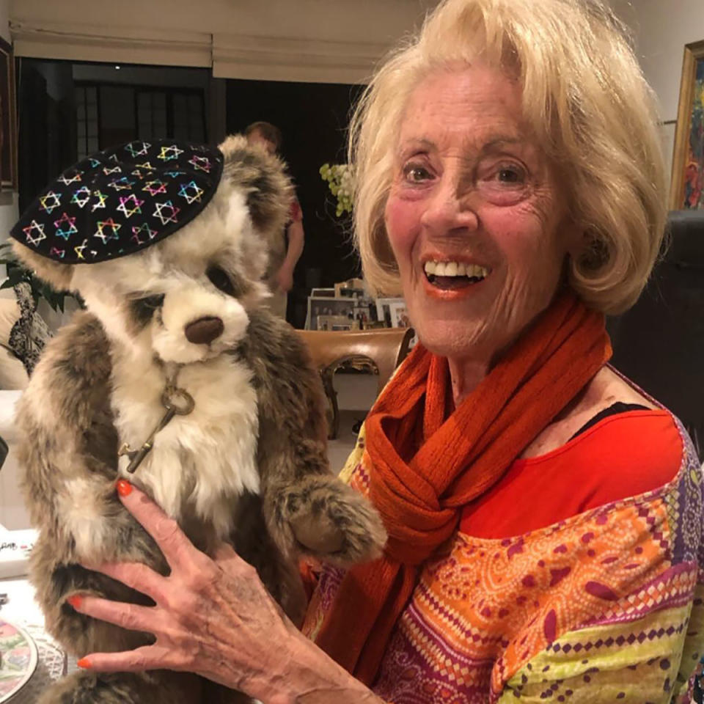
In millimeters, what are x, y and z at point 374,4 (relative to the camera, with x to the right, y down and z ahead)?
(132, -2043, 4270)

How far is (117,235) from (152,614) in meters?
0.38

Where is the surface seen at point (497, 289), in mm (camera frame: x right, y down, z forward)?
(169, -73, 841)

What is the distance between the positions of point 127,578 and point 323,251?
3.90 m

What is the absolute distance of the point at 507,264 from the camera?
83 cm

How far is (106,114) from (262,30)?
102 cm

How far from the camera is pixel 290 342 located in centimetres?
81

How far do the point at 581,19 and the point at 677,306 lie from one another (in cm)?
139

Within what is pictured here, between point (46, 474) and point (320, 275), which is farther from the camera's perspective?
point (320, 275)

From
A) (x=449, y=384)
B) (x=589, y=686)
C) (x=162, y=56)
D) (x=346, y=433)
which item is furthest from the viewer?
(x=162, y=56)

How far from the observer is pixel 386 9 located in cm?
429

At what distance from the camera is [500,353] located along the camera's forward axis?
3.04ft

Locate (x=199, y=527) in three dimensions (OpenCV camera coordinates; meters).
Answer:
(-0.16, 0.19, 0.77)

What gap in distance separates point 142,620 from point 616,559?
1.57 ft

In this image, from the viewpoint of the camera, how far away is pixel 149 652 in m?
0.74

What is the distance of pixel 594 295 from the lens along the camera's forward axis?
89 cm

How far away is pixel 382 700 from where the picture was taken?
0.77 metres

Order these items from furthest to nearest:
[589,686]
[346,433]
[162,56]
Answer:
[162,56], [346,433], [589,686]

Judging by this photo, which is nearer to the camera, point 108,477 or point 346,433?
point 108,477

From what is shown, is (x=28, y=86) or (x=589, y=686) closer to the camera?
(x=589, y=686)

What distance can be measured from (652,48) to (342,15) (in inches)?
70.0

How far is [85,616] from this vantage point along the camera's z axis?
2.52 feet

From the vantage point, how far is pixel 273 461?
78 cm
